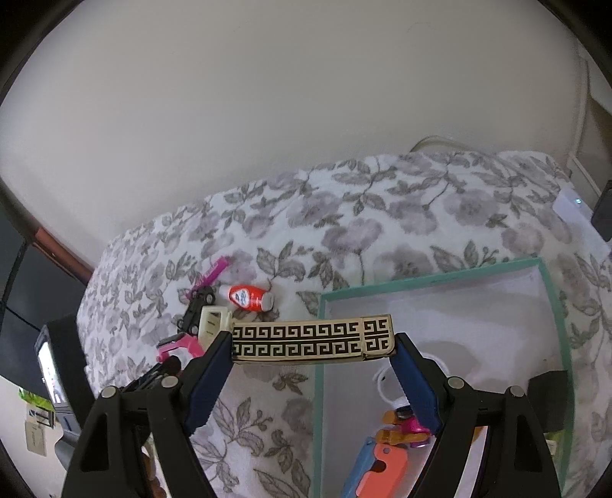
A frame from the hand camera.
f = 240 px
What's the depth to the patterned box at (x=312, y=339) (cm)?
10.7 cm
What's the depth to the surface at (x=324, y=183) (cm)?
33.5 cm
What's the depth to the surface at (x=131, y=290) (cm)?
39.2 cm
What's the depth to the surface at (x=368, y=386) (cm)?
17.9 cm
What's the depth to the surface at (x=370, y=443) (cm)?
14.0 cm
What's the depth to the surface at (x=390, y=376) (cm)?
17.1 cm
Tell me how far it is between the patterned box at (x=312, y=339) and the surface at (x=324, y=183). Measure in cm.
28.1 cm
